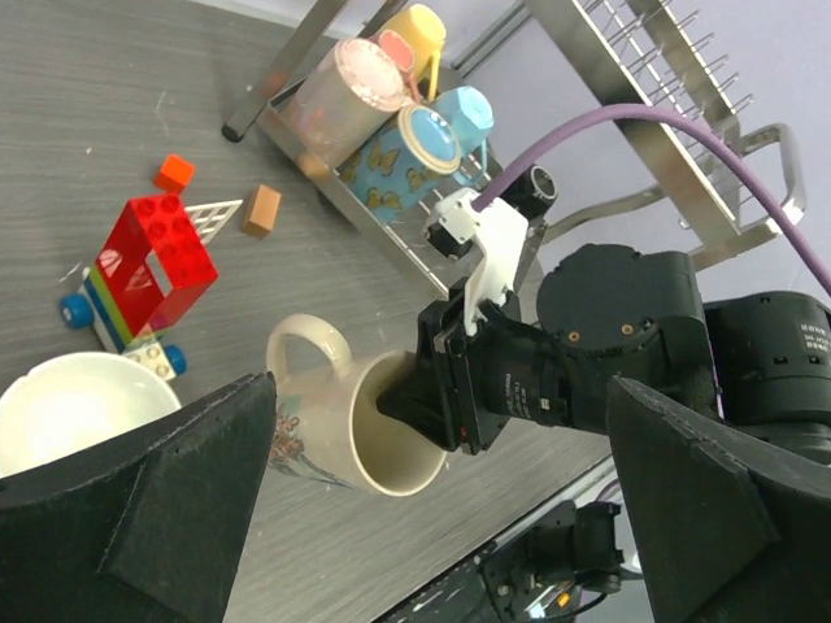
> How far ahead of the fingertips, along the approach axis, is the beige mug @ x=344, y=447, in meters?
Estimated 0.071 meters.
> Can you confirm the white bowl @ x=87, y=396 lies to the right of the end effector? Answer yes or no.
No.
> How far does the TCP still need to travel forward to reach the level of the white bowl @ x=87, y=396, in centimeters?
That'd be 12.7 centimeters.
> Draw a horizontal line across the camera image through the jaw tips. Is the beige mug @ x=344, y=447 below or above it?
The beige mug @ x=344, y=447 appears below the jaw tips in the camera image.
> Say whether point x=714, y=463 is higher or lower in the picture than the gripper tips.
Point x=714, y=463 is lower in the picture.
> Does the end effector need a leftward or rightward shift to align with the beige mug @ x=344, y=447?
Left, as far as I can tell.
